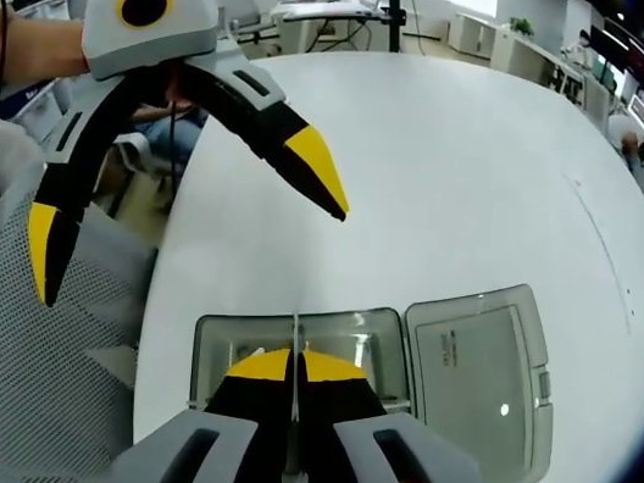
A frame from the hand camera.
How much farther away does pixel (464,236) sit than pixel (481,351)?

7.7 cm.

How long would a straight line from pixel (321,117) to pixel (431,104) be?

18.8 cm.

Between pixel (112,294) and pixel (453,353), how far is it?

26.5 cm.

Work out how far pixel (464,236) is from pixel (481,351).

11.1 cm.

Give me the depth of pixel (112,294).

16.7 cm.

